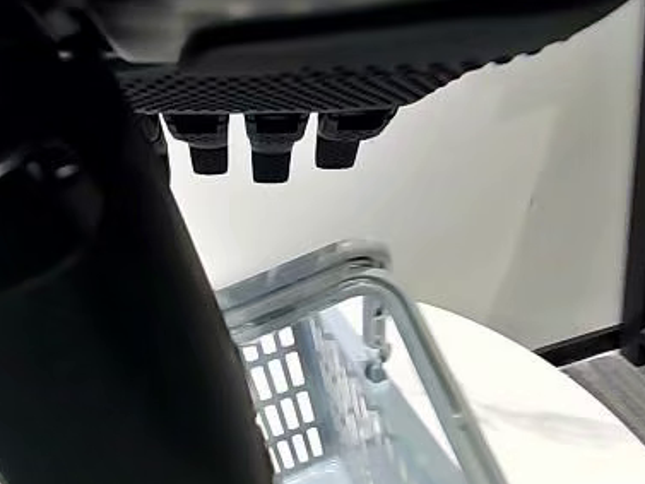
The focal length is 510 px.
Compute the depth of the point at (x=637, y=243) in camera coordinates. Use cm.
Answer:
87.0 centimeters
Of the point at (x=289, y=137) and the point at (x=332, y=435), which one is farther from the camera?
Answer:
the point at (x=332, y=435)
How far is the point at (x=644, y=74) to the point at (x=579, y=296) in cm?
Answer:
34.3 centimeters
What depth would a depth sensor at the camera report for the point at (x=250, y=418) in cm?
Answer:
7.1 centimeters
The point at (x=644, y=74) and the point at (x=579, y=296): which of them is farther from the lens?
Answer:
the point at (x=579, y=296)
